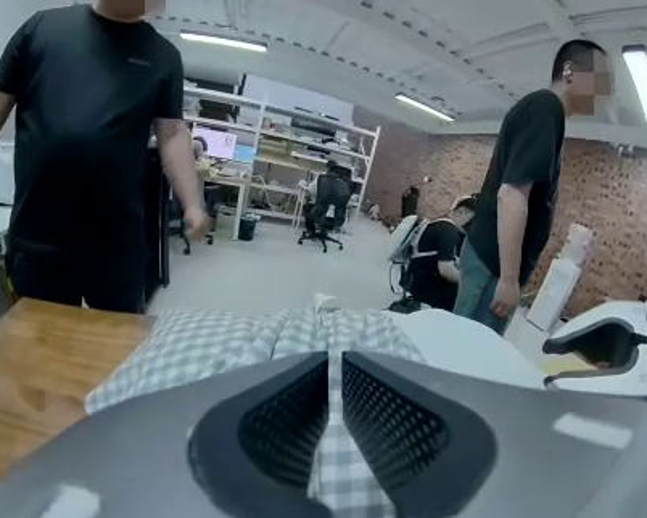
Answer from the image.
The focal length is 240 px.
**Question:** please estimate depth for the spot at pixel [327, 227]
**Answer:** 3.13 m

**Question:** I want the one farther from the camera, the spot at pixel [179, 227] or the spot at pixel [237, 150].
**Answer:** The spot at pixel [237, 150]

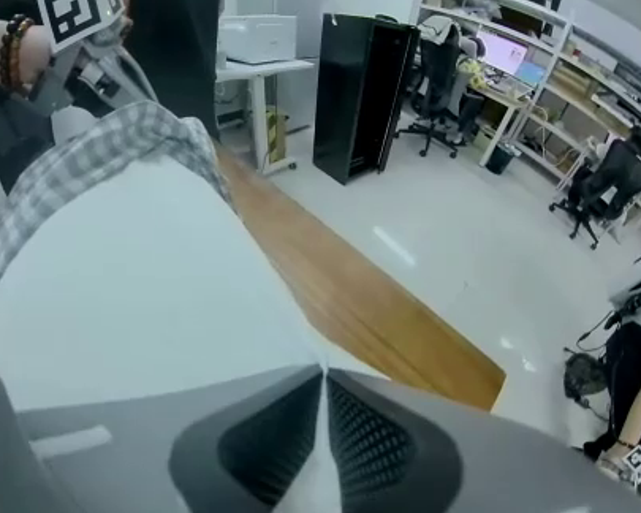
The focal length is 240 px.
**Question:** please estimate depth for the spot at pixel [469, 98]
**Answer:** 1.57 m

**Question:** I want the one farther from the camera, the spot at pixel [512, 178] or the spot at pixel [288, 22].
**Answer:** The spot at pixel [512, 178]

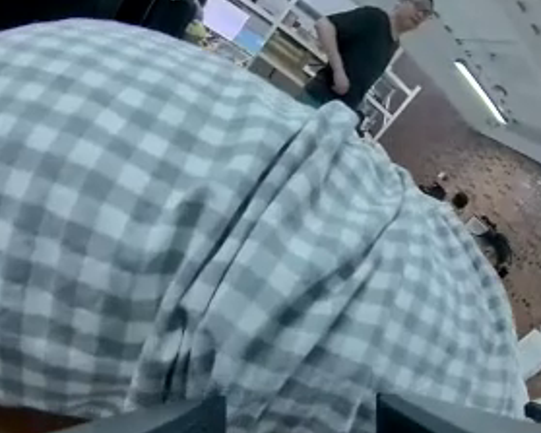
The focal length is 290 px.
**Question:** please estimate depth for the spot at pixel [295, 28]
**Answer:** 3.22 m

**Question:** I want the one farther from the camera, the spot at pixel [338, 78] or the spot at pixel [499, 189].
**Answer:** The spot at pixel [499, 189]

